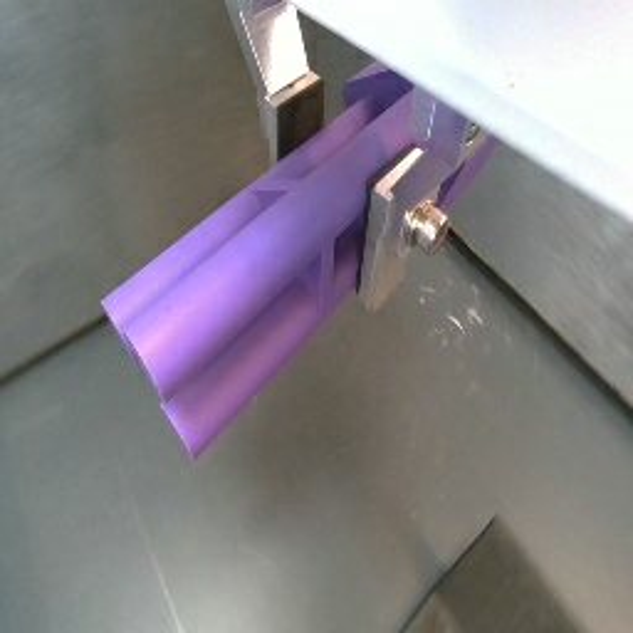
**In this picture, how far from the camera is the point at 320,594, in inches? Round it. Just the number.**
7

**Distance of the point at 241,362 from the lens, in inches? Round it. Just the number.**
4

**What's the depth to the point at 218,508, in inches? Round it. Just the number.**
8

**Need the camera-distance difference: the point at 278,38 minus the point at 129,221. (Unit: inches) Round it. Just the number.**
-4

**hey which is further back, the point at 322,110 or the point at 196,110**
point at 196,110

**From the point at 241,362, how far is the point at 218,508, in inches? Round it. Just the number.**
4

